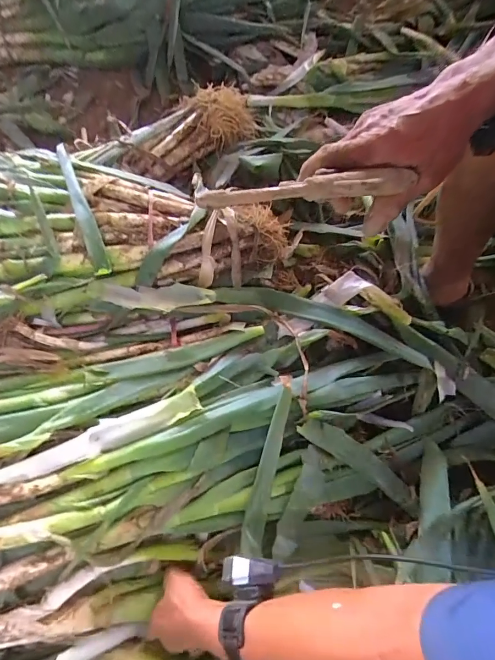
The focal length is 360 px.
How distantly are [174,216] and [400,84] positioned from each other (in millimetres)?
704

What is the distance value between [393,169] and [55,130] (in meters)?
1.044

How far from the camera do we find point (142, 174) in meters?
0.732

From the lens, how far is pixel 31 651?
0.504 m

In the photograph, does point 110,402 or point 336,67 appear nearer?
point 110,402

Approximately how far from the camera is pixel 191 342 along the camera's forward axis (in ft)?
2.036

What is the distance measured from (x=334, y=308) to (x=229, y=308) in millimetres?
185

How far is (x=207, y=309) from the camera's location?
2.066 ft

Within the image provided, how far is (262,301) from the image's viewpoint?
0.645 metres

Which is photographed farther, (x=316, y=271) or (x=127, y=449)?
(x=316, y=271)

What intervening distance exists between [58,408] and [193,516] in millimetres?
255

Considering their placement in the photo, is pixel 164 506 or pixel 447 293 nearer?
pixel 164 506

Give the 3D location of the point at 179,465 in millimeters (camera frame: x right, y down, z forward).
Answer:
(-98, 195, 516)

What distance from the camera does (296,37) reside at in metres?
0.974

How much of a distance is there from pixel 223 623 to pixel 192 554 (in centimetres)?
15.0

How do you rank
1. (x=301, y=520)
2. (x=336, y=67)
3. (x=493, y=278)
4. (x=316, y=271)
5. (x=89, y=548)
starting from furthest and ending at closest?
(x=336, y=67), (x=493, y=278), (x=316, y=271), (x=301, y=520), (x=89, y=548)

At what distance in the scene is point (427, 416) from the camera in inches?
25.19

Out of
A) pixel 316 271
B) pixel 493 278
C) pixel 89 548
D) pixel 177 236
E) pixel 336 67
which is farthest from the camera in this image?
pixel 336 67

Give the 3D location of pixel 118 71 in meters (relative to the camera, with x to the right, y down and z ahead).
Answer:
(-0.392, -0.787, 1.083)

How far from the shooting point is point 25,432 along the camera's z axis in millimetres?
511

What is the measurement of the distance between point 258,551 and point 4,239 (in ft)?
2.107

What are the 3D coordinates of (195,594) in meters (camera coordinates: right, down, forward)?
(-0.067, 0.342, 0.461)

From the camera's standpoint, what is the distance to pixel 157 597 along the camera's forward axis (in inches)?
20.10
